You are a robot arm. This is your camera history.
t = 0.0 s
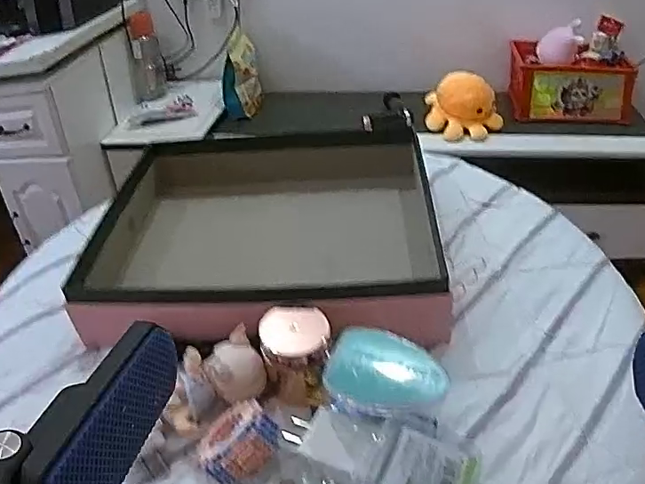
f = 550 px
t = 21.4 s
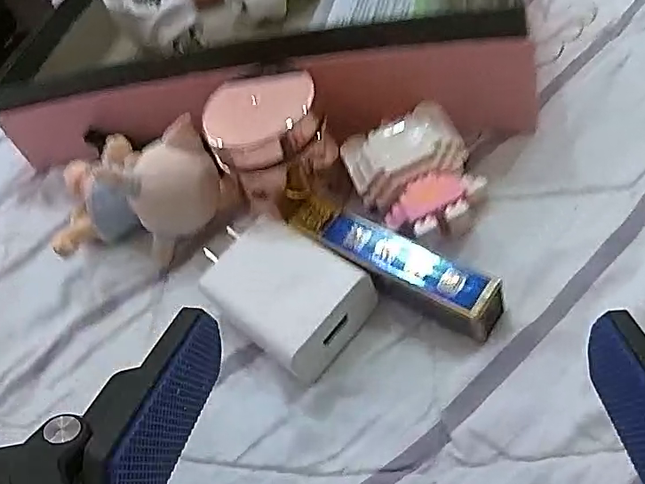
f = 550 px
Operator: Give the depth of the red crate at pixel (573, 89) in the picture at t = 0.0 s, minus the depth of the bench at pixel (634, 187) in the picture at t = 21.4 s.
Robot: 117.7 centimetres.
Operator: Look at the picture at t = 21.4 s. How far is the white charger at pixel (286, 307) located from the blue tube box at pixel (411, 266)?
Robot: 4.2 centimetres.
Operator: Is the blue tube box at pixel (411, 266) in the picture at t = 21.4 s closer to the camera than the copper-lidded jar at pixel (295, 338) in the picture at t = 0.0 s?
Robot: Yes.
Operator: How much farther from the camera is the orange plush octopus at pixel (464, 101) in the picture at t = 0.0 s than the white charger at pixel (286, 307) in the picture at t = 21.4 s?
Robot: 114.3 centimetres.
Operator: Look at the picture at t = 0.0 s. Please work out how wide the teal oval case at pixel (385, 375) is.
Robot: 6.9 centimetres.
